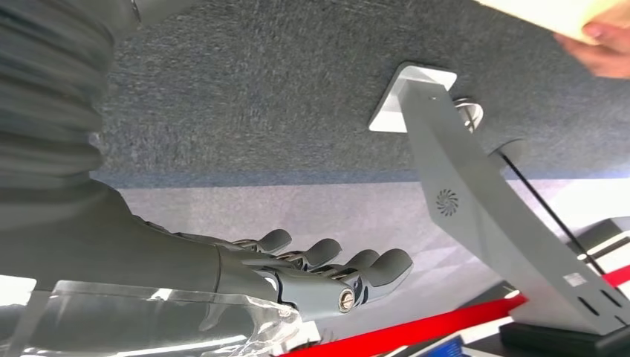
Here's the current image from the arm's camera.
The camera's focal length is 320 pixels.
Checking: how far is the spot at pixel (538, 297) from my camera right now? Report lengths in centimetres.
80.7 cm.
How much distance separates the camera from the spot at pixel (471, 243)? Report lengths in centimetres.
100.1 cm.
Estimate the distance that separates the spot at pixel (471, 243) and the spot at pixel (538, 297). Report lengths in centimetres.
23.2 cm.
